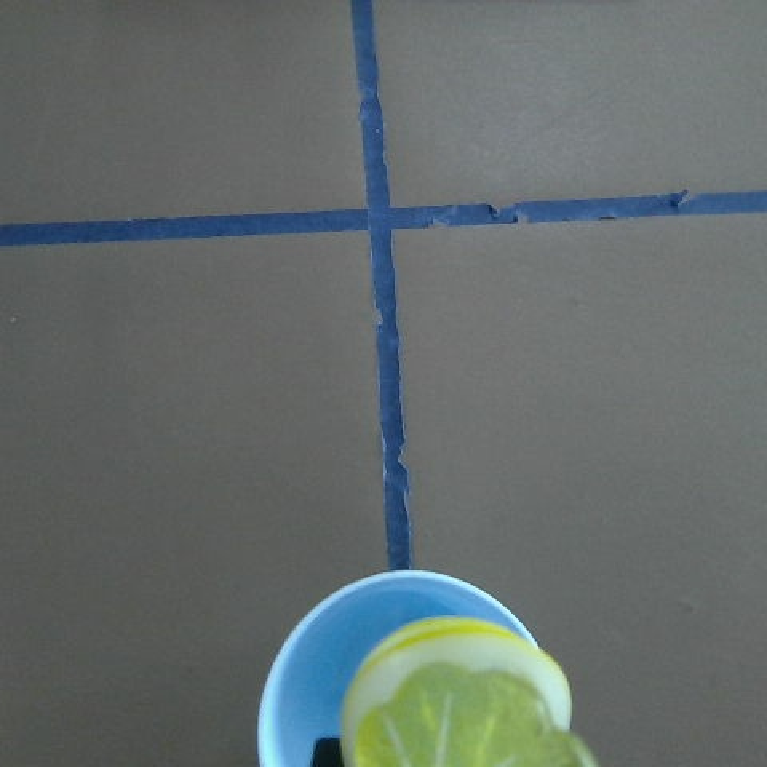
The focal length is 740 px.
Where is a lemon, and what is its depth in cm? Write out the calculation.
Location: (453, 691)
Edges: (347, 691), (569, 691)
Span in pixels = 569 − 347 = 222 px
Real span ≈ 4.3 cm
Depth = focal length × real span / span in pixels = 740 × 4.3 / 222 = 14.3 cm
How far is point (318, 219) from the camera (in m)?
0.314
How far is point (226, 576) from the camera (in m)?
0.277
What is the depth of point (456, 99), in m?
0.331
